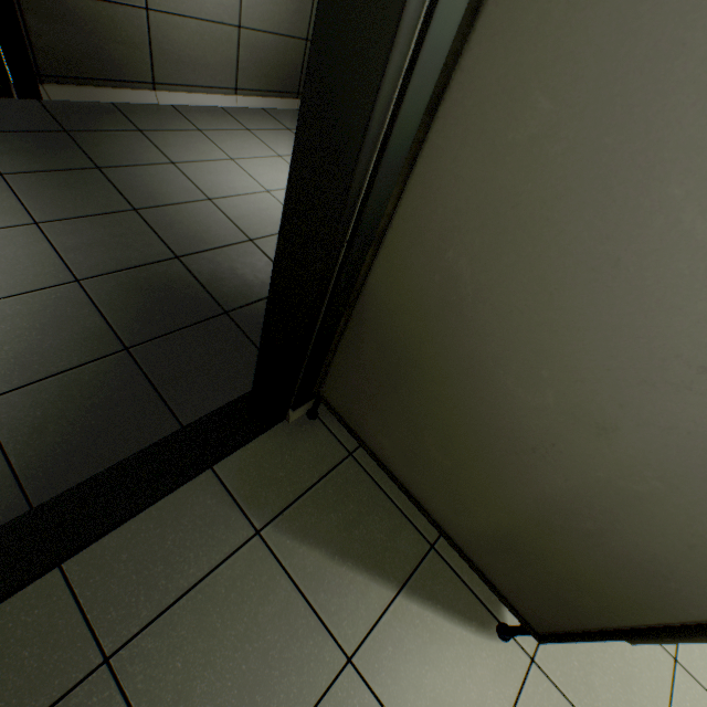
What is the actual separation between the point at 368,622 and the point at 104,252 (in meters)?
2.15

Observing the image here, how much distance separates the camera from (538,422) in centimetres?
86

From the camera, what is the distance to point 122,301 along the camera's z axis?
5.74 ft

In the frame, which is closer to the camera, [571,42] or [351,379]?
[571,42]

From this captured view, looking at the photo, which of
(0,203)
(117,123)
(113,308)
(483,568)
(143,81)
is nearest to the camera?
(483,568)

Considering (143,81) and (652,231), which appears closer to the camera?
(652,231)

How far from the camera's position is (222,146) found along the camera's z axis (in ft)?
10.1

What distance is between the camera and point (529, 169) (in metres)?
0.67

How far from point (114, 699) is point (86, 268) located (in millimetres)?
1765

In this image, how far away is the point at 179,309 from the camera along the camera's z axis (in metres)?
1.82

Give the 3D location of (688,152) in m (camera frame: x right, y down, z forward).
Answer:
(0.49, -0.30, 0.52)

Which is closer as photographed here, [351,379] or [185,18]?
[351,379]

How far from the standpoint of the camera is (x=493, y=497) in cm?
107

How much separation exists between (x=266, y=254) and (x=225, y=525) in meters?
1.65

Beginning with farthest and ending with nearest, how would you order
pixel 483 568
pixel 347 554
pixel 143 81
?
pixel 143 81, pixel 347 554, pixel 483 568

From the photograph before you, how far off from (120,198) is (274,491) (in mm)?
2085

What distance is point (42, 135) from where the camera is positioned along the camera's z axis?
2.39 m

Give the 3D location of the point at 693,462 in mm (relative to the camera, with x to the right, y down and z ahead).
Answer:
(649, 208, 676)

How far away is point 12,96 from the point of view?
101 inches

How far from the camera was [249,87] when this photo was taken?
3.67m

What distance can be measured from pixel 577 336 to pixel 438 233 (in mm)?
379

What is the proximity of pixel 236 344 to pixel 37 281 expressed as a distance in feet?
3.16

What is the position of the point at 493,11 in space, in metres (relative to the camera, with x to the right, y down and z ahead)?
(0.24, -0.59, 0.61)
